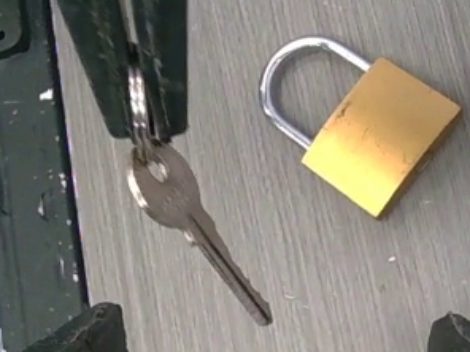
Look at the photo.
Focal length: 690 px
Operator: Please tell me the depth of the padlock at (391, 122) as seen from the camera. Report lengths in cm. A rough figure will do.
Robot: 33
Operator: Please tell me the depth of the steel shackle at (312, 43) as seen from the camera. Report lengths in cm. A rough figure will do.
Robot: 36
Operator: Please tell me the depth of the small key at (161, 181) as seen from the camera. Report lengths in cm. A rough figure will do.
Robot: 13
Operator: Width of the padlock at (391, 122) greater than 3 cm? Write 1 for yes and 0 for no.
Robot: 1
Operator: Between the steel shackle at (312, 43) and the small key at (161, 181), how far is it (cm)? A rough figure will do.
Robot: 25
